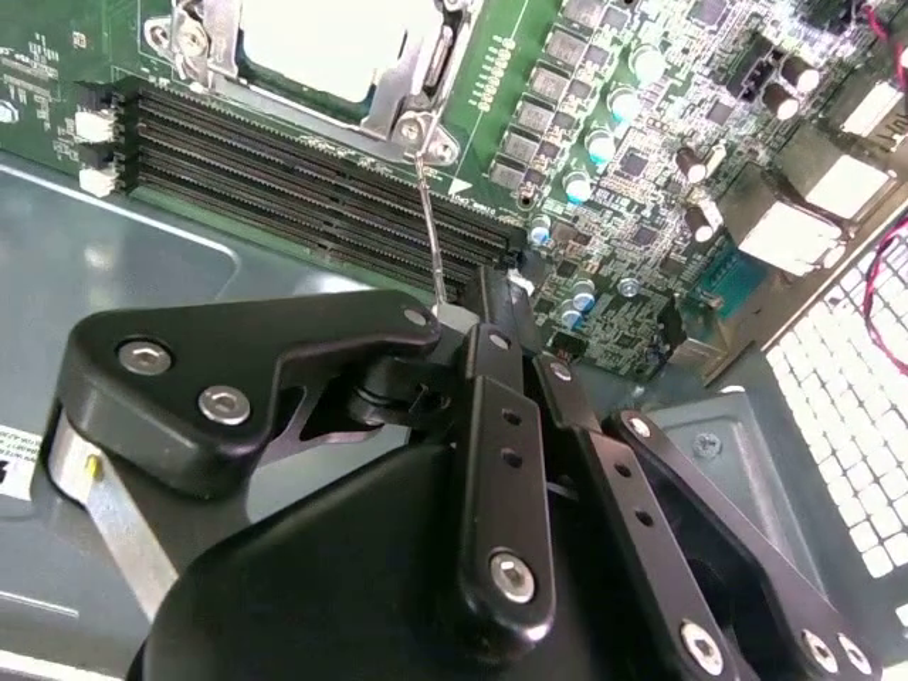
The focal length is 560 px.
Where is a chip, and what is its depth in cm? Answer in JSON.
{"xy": [562, 46], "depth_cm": 15.7}
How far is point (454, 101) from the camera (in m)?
0.177
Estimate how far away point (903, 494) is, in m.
0.121
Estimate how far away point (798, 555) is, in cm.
13.4
